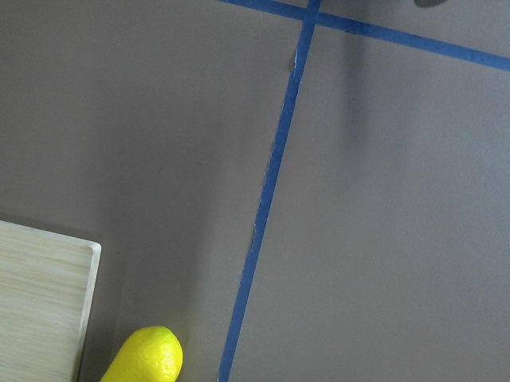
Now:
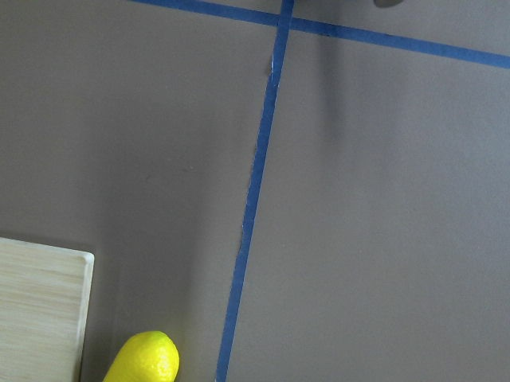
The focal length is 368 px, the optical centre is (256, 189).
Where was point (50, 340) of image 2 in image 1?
[52, 329]
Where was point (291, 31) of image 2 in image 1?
[317, 26]
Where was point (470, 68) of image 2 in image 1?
[498, 76]
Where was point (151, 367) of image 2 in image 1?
[155, 364]
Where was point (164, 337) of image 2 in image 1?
[169, 333]
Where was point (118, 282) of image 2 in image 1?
[124, 274]
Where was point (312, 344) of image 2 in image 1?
[319, 348]
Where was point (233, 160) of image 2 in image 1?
[249, 156]
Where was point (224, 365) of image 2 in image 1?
[227, 365]
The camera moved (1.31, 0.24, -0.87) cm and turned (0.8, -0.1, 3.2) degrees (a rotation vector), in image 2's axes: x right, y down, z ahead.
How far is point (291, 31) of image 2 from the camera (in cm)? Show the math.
Match in image 1: (317, 26)
Lens distortion: small
With the camera's turn undone = (317, 26) rotated by (-0.8, 0.1, -3.2) degrees = (308, 29)
Parallax in x = 308 - 291 = 17 px
Pixels from centre = 308 - 256 = 52 px
Depth = (focal length * move right - pixels from centre * move ahead) / parallax = (368 * 1.31 - 52 * (-0.87)) / 17 = (482.08 - (-45.24)) / 17 = 527.32 / 17 = 31.0 cm
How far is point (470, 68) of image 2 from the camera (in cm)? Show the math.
Match in image 1: (498, 76)
Lens distortion: small
With the camera's turn undone = (498, 76) rotated by (-0.8, 0.1, -3.2) degrees = (491, 68)
Parallax in x = 491 - 470 = 21 px
Pixels from centre = 491 - 256 = 235 px
Depth = (focal length * move right - pixels from centre * move ahead) / parallax = (368 * 1.31 - 235 * (-0.87)) / 21 = (482.08 - (-204.45)) / 21 = 686.53 / 21 = 32.7 cm
